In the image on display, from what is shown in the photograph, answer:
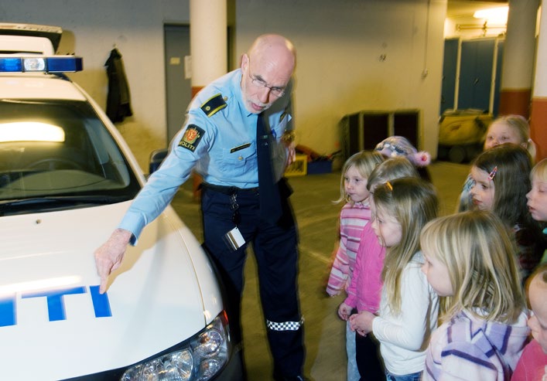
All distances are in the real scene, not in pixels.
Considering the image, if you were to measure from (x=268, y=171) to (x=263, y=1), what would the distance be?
6.36 metres

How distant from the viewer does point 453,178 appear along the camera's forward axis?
27.4ft

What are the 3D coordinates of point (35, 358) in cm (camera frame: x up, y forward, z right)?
(-48, 152, -68)

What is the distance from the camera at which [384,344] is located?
6.36 ft

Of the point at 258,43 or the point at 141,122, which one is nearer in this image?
the point at 258,43

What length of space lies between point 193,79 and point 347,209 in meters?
4.29

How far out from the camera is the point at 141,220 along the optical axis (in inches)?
74.7

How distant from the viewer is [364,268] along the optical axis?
7.27ft

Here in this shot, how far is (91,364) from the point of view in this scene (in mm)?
1550

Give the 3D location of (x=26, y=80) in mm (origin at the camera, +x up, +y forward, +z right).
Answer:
(595, 2877, -1337)

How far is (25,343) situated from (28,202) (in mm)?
853

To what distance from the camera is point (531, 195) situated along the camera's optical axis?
2.07 metres

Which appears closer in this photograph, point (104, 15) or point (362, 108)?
point (104, 15)

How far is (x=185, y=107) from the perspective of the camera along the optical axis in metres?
7.99

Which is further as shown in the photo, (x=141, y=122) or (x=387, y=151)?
(x=141, y=122)

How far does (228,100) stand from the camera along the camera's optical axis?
2.34m

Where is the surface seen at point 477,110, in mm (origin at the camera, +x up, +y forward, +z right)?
(1568, 10453, 4020)

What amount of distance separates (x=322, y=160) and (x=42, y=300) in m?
7.00

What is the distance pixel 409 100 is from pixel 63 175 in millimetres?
8436

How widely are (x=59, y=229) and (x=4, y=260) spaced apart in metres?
0.25

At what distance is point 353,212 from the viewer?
2457 mm

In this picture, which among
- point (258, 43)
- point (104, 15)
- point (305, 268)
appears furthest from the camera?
point (104, 15)

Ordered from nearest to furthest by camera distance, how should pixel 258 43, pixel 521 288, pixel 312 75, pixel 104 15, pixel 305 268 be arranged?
1. pixel 521 288
2. pixel 258 43
3. pixel 305 268
4. pixel 104 15
5. pixel 312 75
